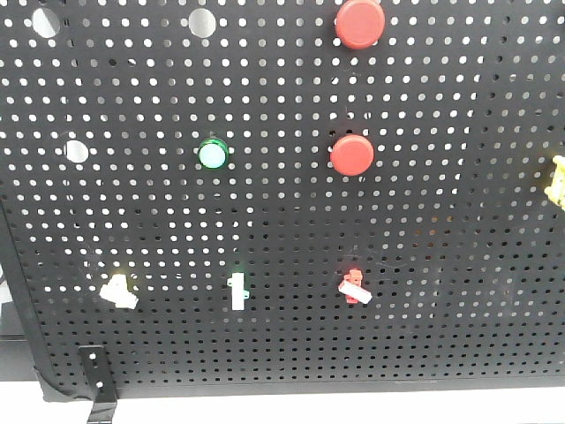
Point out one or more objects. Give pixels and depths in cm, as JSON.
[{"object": "black perforated pegboard panel", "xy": [193, 191], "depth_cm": 42.2}, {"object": "green round push button", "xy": [213, 153], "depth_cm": 39.4}]
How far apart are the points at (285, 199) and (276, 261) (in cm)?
7.4
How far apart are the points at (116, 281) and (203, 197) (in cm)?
14.1
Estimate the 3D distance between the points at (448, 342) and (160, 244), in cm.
35.7
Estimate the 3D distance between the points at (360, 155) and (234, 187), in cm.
12.5
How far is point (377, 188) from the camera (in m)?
0.429
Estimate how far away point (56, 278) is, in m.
0.470
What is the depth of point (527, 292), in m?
0.494
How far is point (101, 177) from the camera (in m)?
0.417
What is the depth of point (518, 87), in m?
0.392
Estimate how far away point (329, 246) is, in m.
0.456
